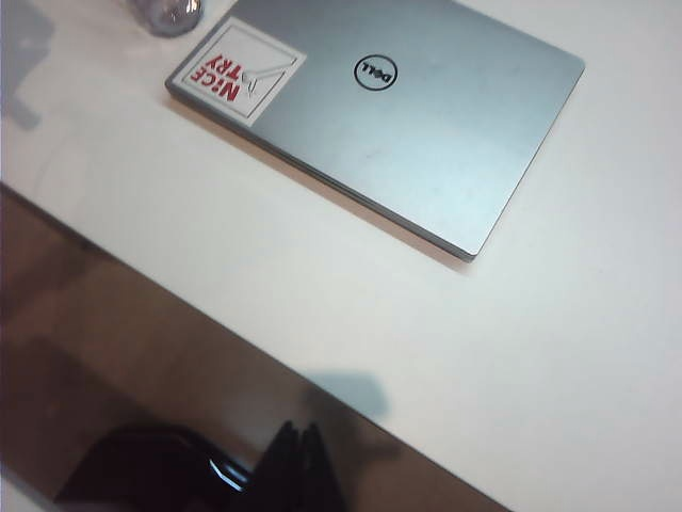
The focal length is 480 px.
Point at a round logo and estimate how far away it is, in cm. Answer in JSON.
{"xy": [375, 72], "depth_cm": 44.9}
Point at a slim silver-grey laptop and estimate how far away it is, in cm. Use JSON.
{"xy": [420, 106], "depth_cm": 43.5}
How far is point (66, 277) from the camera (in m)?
1.25
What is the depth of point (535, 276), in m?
0.40
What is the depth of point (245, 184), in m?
0.43
